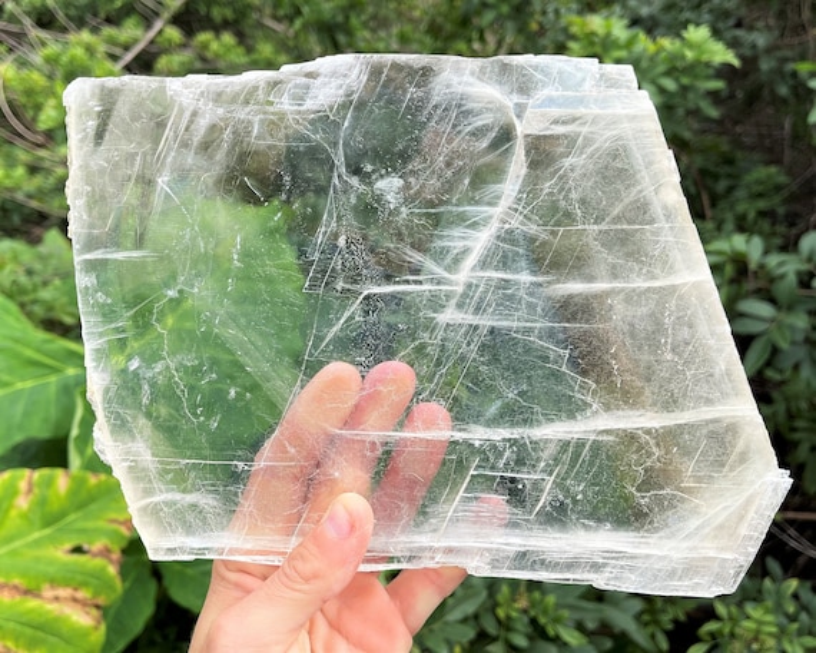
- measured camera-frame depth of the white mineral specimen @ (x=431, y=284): 36 cm
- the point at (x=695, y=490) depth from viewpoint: 36 cm
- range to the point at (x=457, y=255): 36 cm
